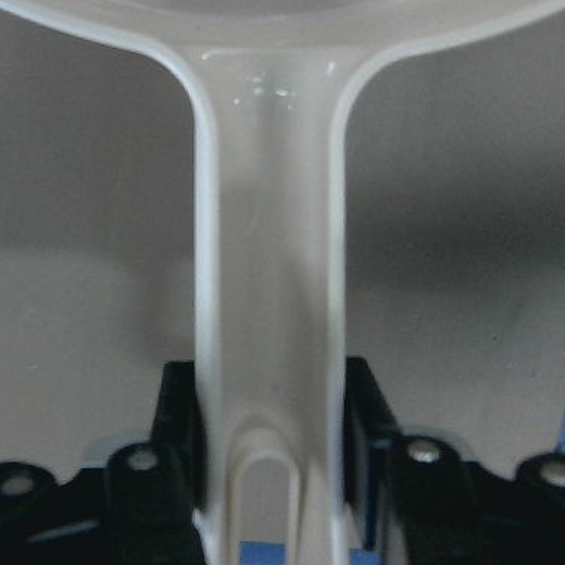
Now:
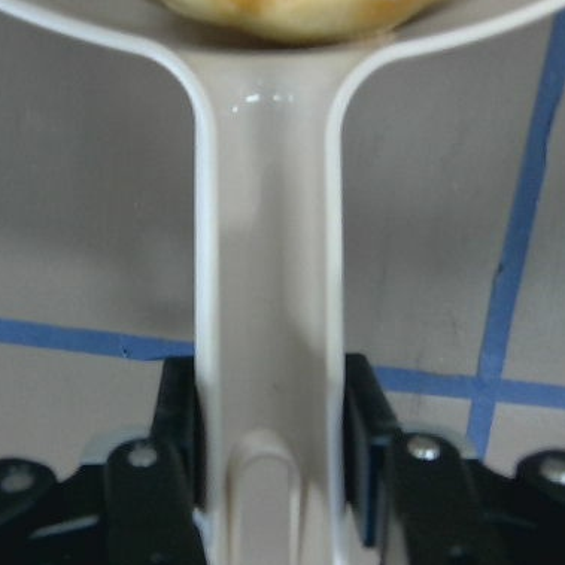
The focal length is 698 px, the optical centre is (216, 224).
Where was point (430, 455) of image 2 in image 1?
on the gripper
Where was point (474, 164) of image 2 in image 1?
[533, 341]
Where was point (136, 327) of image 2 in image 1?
hidden
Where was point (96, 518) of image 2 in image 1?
on the gripper
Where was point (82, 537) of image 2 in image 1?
on the gripper
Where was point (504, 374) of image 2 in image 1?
hidden
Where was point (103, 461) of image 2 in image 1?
on the gripper
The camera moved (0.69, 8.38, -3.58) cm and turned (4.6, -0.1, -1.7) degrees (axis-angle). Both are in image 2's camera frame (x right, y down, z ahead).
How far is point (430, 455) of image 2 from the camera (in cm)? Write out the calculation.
Match in image 1: it moves with the camera, so can't triangulate
Depth by eye ~ 10.1 cm
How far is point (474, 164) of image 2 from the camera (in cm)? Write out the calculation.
Match in image 1: (533, 341)
Lens distortion: small
With the camera's turn undone = (533, 341) rotated by (-4.6, 0.1, 1.7) degrees = (536, 409)
Parallax in y = 409 - 164 = 245 px
Pixels from centre = 409 - 224 = 185 px
Depth = (focal length * move down - pixels from centre * move ahead) / parallax = (698 * 8.38 - 185 * (-3.58)) / 245 = (5849.24 - (-662.3)) / 245 = 6511.54 / 245 = 26.6 cm
